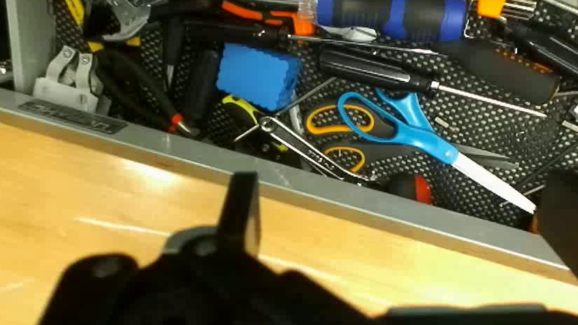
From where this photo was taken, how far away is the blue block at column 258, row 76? about 46.0 centimeters
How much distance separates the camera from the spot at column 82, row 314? about 9.3 centimeters
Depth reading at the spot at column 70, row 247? about 48.2 centimeters
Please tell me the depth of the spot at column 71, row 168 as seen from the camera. about 45.1 centimeters
